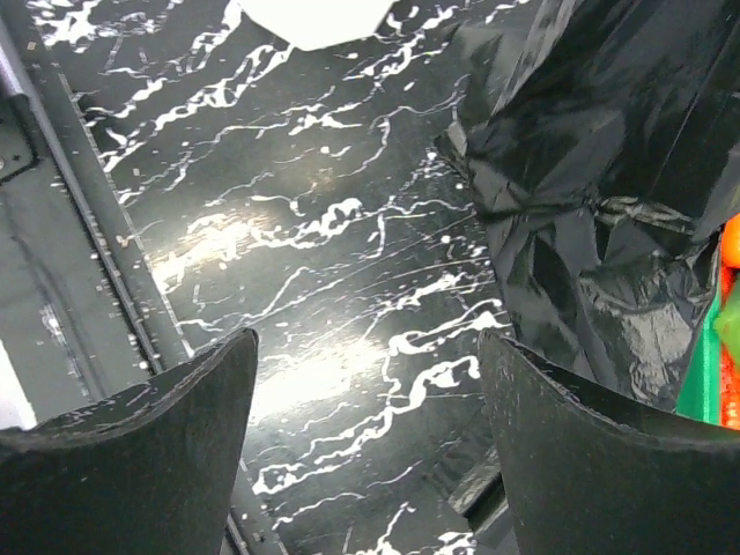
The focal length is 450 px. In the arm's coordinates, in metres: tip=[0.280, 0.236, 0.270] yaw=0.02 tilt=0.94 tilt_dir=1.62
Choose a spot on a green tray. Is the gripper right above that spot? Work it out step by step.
Green tray: at (700, 401)
Going straight down, the gripper lands at: (387, 325)
Gap right in the image: about 0.233 m
Gap up in the image: about -0.059 m
Image right, in the arm's axes = (cos(yaw), sin(yaw)) = (cos(0.02), sin(0.02)) = (1.000, 0.020)
Image up, in the arm's axes = (-sin(yaw), cos(yaw)) = (-0.020, 1.000)
Move = gap right * image right + gap up * image up = 0.233 * (1.000, 0.020) + (-0.059) * (-0.020, 1.000) = (0.234, -0.054) m
Goal = tip + move = (0.280, 0.236) + (0.234, -0.054) = (0.514, 0.182) m
Distance to move = sqrt(0.234^2 + (-0.054)^2) = 0.240 m
Lined up (within 0.02 m)? 0.240 >= 0.02, so no
